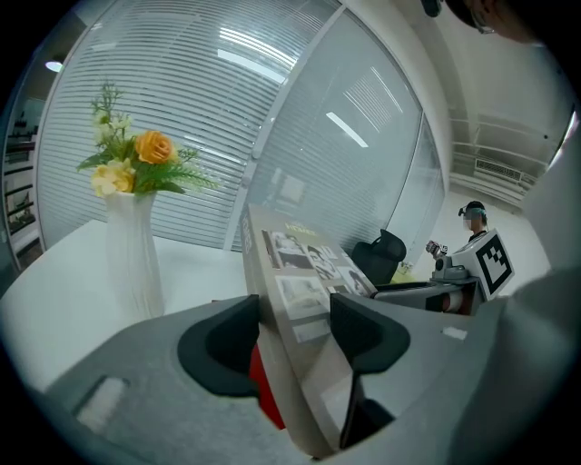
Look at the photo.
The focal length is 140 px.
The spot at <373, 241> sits 978 millimeters from the camera.
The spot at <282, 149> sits 477 millimeters from the camera.
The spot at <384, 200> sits 847 millimeters from the camera.
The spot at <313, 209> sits 643 millimeters from the camera.
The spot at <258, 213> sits 144 millimeters from the camera.
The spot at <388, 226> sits 980 millimeters from the camera.
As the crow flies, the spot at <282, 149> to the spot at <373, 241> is 926 millimeters.
